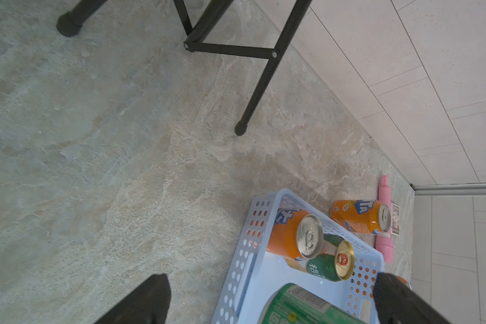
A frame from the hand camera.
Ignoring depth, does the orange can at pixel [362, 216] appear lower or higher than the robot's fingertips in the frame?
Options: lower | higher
higher
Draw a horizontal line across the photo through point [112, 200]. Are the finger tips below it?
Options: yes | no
yes
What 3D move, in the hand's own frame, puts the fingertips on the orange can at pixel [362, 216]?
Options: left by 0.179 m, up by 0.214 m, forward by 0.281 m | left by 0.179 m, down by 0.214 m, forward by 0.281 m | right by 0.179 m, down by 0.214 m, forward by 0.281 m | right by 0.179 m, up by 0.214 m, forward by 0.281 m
right by 0.179 m, down by 0.214 m, forward by 0.281 m
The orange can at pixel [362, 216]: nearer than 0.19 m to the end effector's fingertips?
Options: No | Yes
No
